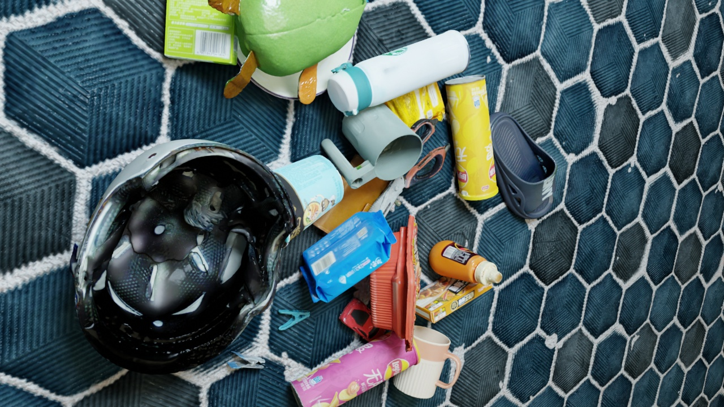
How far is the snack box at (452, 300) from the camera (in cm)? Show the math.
Edge pixels: (429, 321), (491, 284)
Physical size parallel to the image plane ≈ 13.2 cm
Size in pixels = √((491 − 429)² + (321 − 284)²) = 72 px
Focal length ≈ 520 px
Distance = focal length × physical size / size in pixels = 520 × 13.2 / 72 = 95.3 cm
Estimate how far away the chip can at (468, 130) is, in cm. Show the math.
Edge pixels: (464, 76), (478, 200)
Physical size parallel to the image plane ≈ 22.2 cm
Size in pixels = √((478 − 464)² + (200 − 76)²) = 125 px
Distance = focal length × physical size / size in pixels = 520 × 22.2 / 125 = 92.4 cm
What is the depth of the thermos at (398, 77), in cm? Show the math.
Edge pixels: (329, 97), (468, 42)
Physical size parallel to the image plane ≈ 21.8 cm
Size in pixels = √((468 − 329)² + (97 − 42)²) = 149 px
Distance = focal length × physical size / size in pixels = 520 × 21.8 / 149 = 76.1 cm
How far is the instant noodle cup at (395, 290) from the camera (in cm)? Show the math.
Edge pixels: (414, 217), (406, 350)
Physical size parallel to the image plane ≈ 21.4 cm
Size in pixels = √((414 − 406)² + (350 − 217)²) = 133 px
Distance = focal length × physical size / size in pixels = 520 × 21.4 / 133 = 83.7 cm
